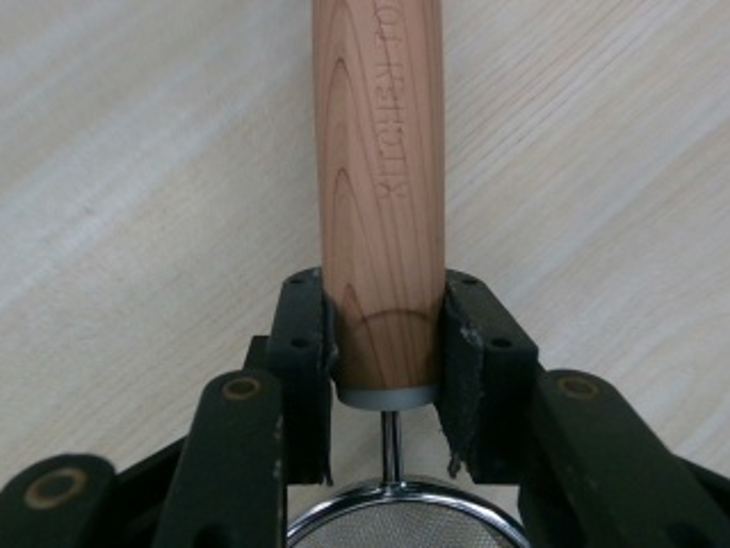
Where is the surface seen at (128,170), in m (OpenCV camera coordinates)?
(-0.062, -0.027, 0.126)

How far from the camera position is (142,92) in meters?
0.12

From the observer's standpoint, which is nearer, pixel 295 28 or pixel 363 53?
pixel 363 53

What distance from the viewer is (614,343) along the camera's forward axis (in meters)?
0.14

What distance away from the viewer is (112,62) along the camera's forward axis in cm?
12.4

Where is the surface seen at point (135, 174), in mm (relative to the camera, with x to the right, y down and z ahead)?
(-60, -26, 126)

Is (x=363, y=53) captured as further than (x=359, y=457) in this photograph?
No

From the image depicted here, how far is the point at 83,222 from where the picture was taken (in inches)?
4.93

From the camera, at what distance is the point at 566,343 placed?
142 millimetres

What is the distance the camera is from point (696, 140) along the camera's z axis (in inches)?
5.64

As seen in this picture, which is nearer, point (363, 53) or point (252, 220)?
point (363, 53)

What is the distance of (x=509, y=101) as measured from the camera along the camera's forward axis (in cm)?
13.4

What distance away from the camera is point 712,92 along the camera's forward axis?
143 millimetres

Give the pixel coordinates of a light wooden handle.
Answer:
(379, 172)

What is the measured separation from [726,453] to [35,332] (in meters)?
0.20

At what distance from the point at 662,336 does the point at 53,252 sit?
0.556ft

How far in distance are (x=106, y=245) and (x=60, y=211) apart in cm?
1.4

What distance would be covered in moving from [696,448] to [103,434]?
0.17m
